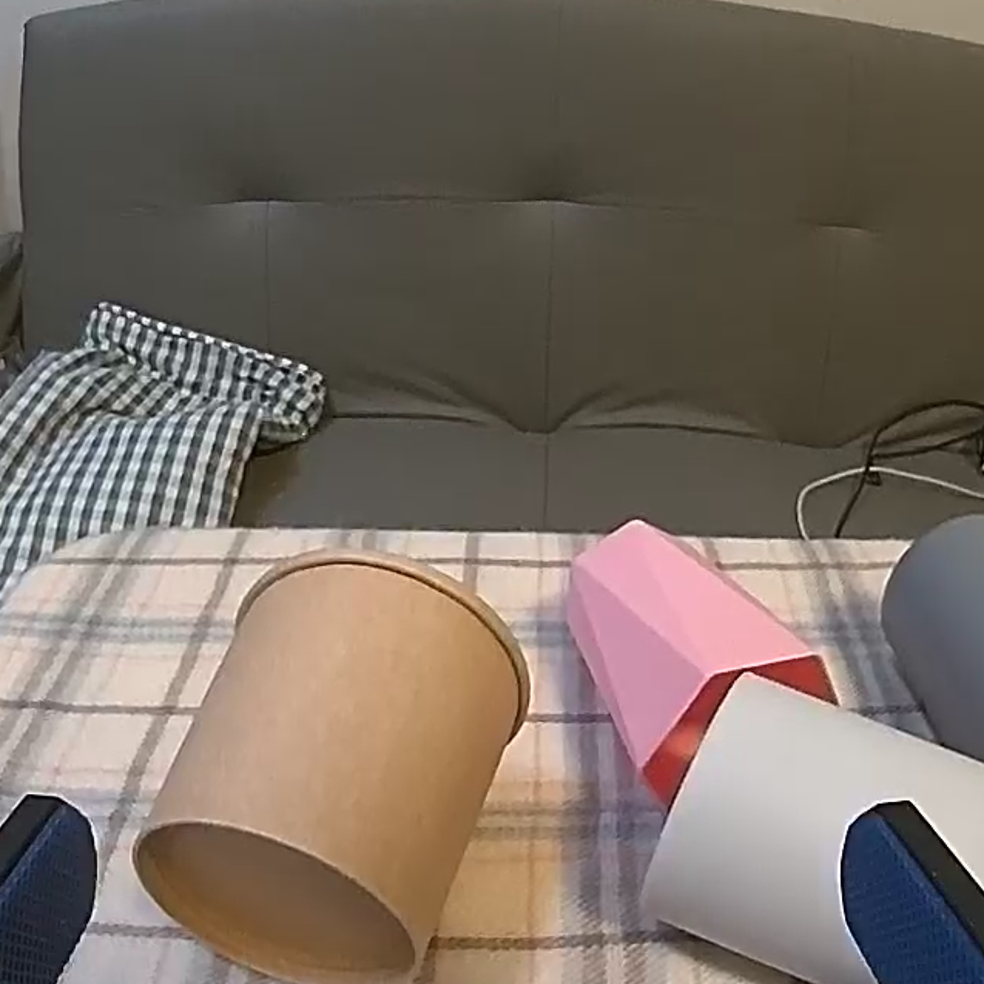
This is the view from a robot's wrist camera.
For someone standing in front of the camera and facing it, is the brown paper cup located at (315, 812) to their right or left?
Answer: right
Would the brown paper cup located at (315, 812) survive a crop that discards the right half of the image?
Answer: yes
